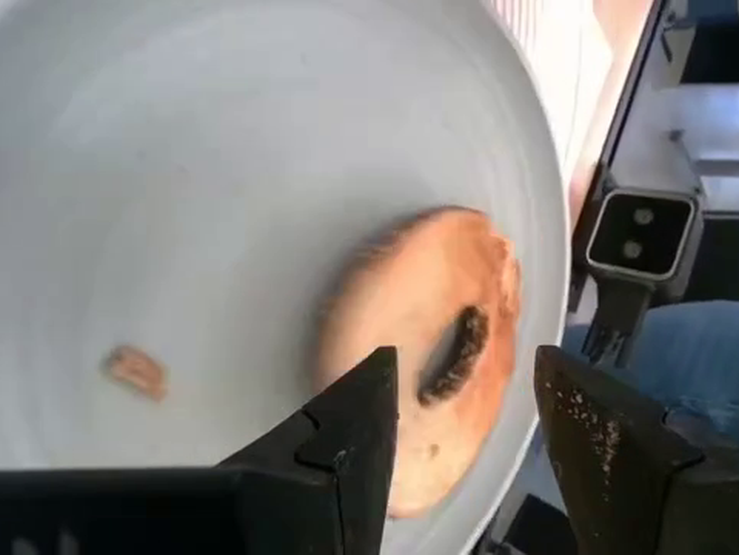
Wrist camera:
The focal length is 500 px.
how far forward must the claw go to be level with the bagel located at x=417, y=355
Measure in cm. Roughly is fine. 4cm in the pointing direction.
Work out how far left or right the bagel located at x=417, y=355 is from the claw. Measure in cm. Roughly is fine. 1cm left to line up with the bagel located at x=417, y=355.
